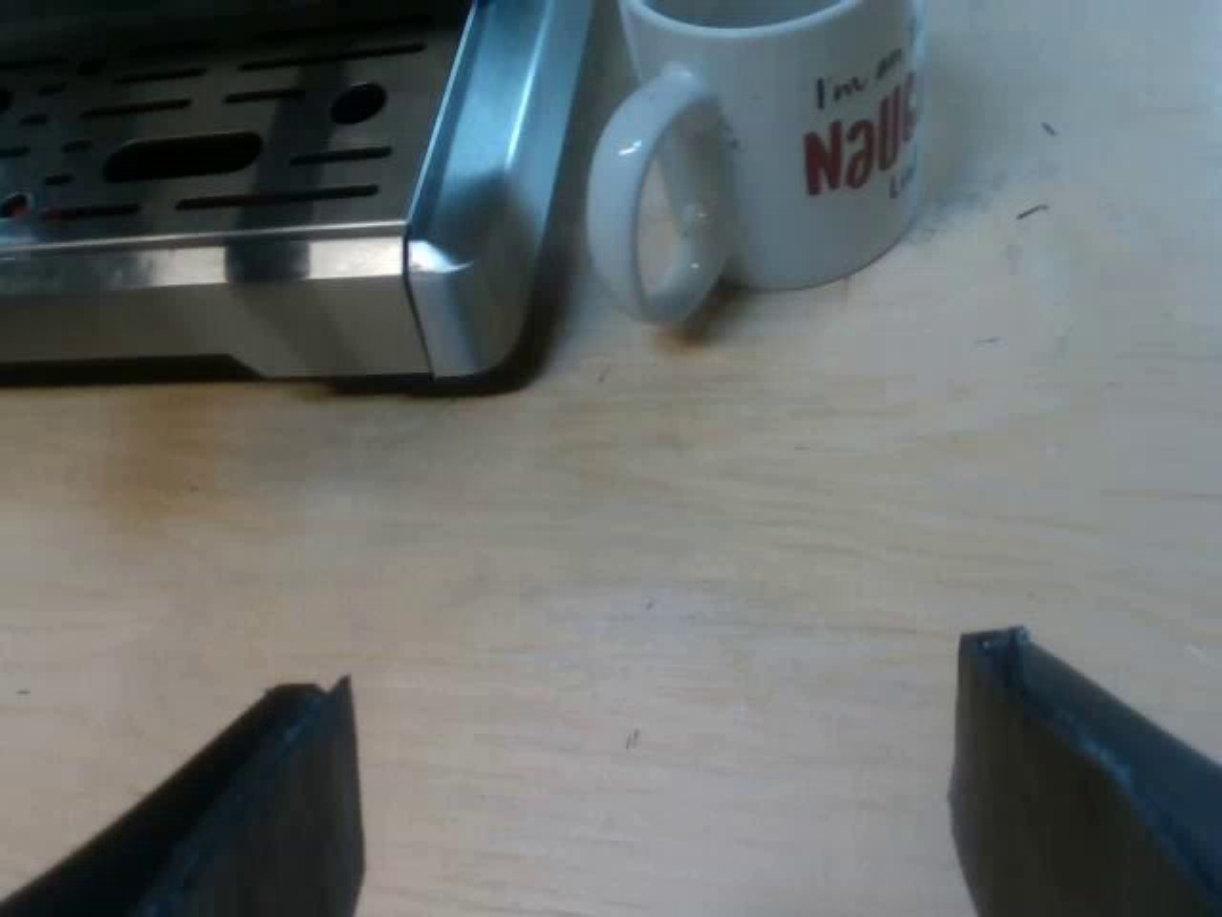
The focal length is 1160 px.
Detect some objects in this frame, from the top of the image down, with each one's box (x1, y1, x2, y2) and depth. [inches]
white mug: [588, 0, 926, 323], 12.4 in
stainless steel coffee machine: [0, 0, 594, 380], 14.0 in

